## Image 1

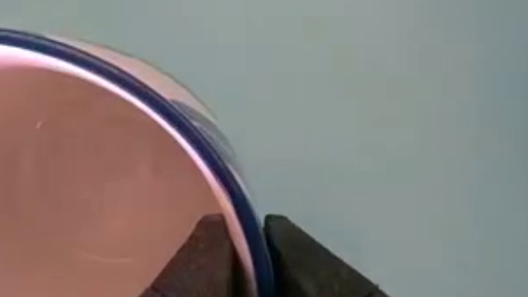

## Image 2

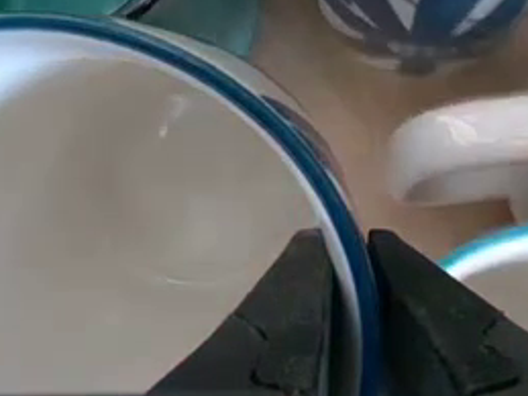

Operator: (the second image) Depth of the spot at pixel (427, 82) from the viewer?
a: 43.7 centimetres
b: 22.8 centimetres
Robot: b
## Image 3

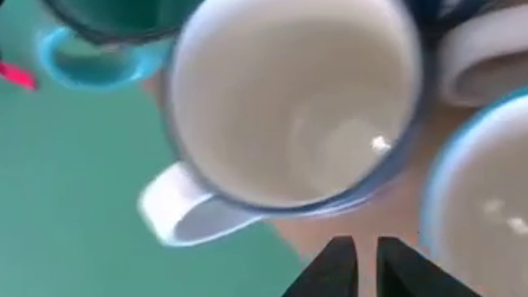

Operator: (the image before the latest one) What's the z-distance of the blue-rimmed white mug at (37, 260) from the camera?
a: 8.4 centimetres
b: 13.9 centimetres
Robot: b
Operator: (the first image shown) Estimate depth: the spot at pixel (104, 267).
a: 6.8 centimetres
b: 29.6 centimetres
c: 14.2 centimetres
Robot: c
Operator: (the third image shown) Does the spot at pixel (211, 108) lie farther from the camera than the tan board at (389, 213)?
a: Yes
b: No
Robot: b
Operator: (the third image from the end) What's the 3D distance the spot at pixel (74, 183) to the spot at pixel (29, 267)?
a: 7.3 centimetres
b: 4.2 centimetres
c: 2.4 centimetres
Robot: c
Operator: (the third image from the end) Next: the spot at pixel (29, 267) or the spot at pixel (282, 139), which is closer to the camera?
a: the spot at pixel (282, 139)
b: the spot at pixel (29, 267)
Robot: b
